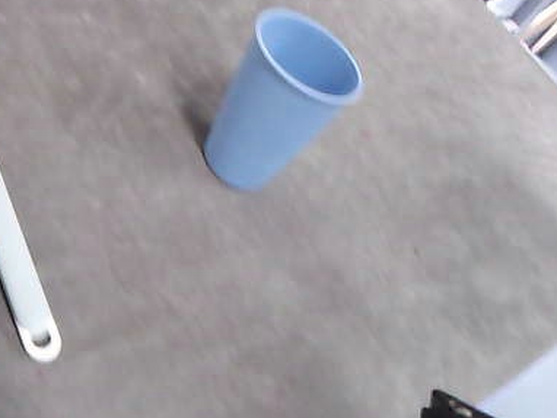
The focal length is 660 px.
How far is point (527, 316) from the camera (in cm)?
58.0
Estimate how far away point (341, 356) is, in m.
0.455
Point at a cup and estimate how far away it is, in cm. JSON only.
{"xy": [255, 127], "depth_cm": 45.7}
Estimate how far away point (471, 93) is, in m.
0.797
